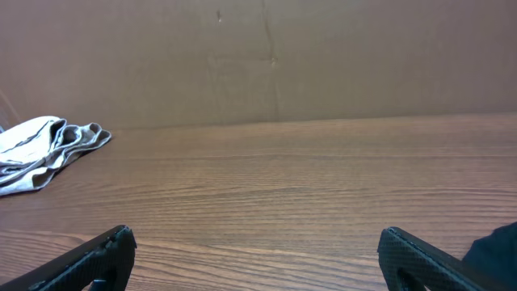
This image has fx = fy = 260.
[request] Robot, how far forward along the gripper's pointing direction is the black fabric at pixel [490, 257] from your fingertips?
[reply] approximately 11.6 centimetres
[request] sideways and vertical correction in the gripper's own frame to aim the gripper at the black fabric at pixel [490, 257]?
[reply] right 22.9 centimetres, down 13.5 centimetres
